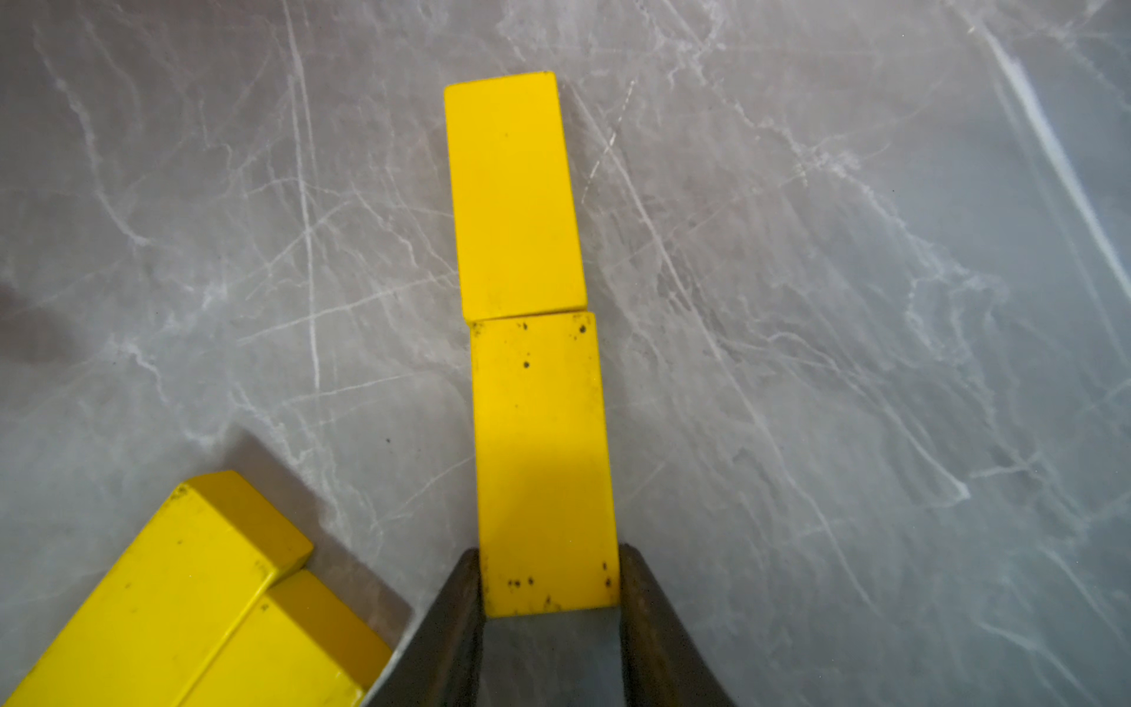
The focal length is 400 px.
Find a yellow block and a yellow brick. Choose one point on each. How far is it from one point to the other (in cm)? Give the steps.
Yellow block: at (512, 197), depth ≈ 10.2 cm
Yellow brick: at (548, 524), depth ≈ 8.9 cm
Offset across the image ≈ 7.3 cm
Depth offset = 10.2 - 8.9 = 1.3 cm
Distance = sqrt(offset across the image^2 + depth offset^2) = sqrt(7.3^2 + 1.3^2) = 7.4 cm
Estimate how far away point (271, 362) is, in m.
0.11
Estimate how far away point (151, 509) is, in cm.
10.4
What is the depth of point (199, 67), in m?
0.13
